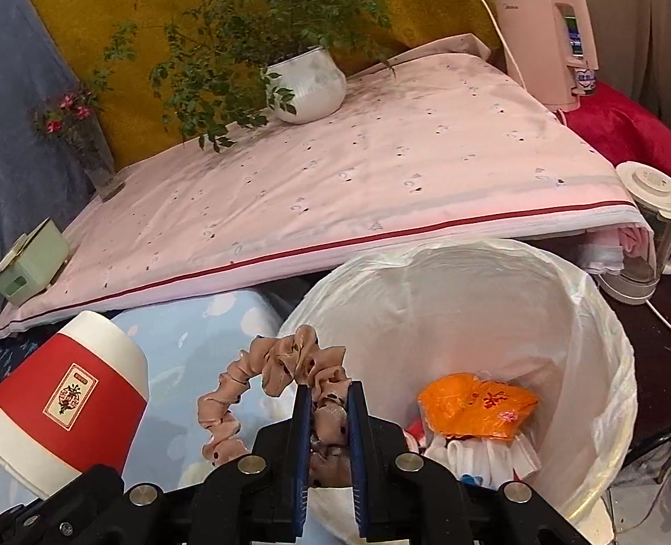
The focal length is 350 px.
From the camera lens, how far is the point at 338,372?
4.74 inches

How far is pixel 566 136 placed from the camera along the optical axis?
337 millimetres

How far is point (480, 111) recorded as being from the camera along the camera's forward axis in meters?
0.461

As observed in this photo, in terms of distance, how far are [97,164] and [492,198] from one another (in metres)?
1.126

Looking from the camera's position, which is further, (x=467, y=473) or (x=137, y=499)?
(x=467, y=473)

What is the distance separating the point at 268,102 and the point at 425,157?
371 mm

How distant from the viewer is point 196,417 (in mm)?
263

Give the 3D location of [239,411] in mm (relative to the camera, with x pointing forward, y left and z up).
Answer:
(253, 76, -108)

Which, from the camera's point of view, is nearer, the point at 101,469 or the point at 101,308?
the point at 101,469

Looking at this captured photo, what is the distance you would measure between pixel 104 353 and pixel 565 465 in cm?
31.0

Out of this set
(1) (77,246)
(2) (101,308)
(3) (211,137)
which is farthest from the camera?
(1) (77,246)

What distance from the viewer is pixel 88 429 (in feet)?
0.351

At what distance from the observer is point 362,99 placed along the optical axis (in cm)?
66.2

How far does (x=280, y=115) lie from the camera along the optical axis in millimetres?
643

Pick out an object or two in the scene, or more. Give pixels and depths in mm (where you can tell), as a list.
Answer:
- kettle (653,235)
- pink dotted scrunchie (266,377): 124 mm
- cup (61,400): 104 mm
- green box (29,263): 528 mm
- white-lined trash bin (607,326): 184 mm
- pink-covered bed (357,184): 387 mm

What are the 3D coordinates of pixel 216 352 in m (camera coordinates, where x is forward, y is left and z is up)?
(0.312, 0.112, -0.074)

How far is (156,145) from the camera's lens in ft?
3.453

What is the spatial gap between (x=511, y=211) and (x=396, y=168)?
154mm
